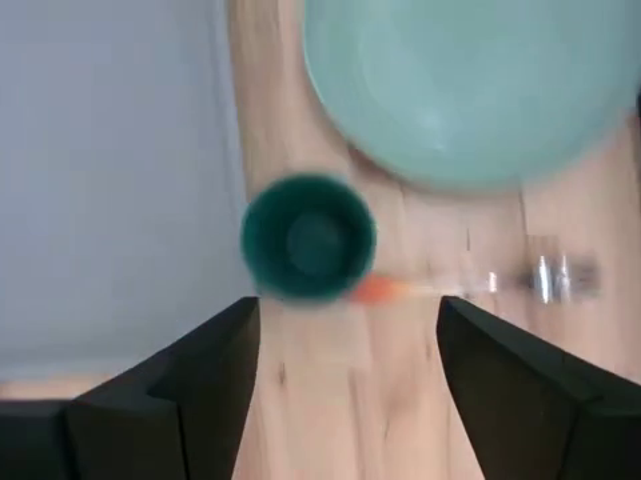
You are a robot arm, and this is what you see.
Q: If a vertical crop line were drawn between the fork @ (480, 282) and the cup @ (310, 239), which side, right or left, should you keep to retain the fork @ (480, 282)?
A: right
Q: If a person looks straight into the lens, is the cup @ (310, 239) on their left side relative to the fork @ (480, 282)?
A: no
